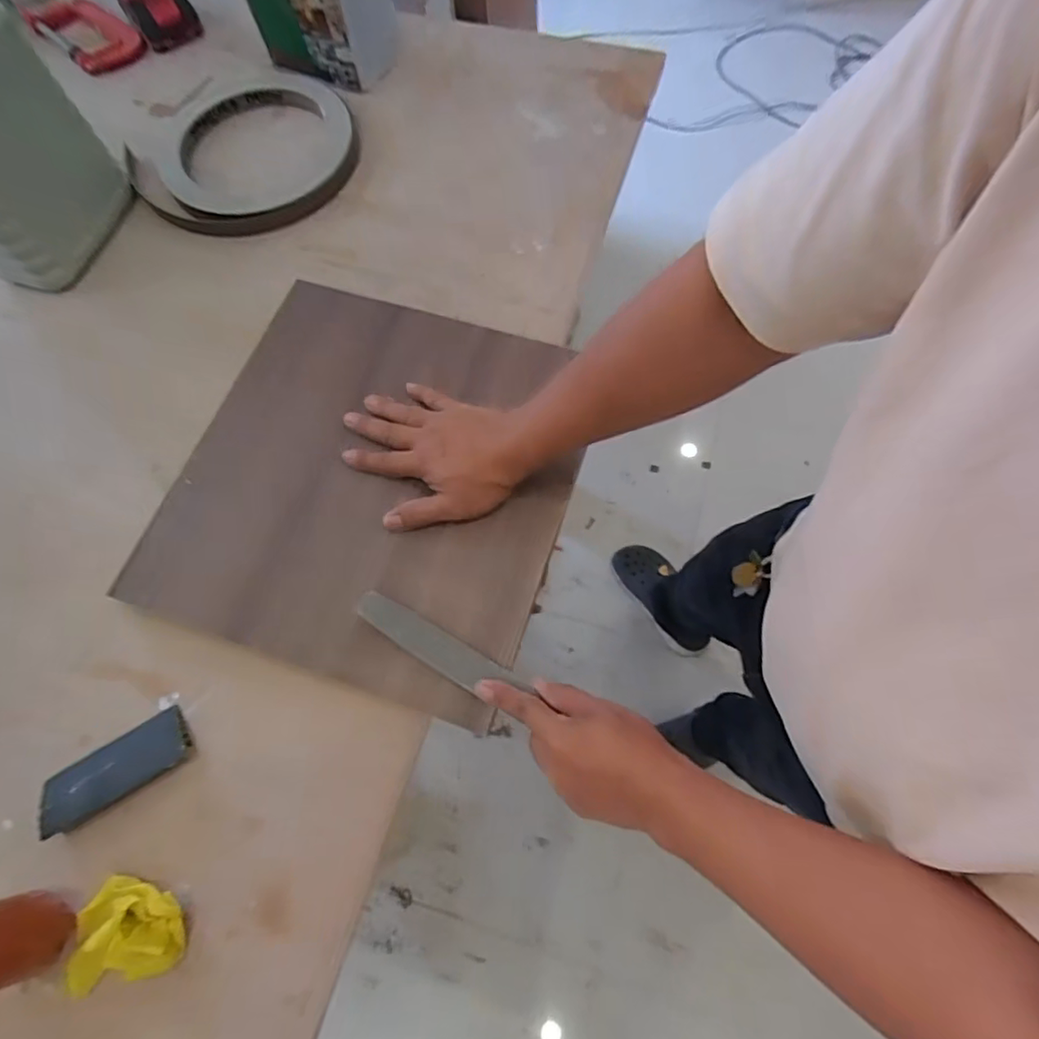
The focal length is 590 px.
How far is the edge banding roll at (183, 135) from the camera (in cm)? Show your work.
Edges: (124, 151), (359, 151)
Actual size ≈ 28.5 cm
Size in pixels = 359 - 124 = 235 px
Depth = focal length × actual size / size in pixels = 590 × 28.5 / 235 = 71.6 cm
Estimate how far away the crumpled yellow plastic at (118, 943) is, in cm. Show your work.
Edges: (75, 936), (187, 936)
Actual size ≈ 8.1 cm
Size in pixels = 187 - 75 = 112 px
Depth = focal length × actual size / size in pixels = 590 × 8.1 / 112 = 42.7 cm
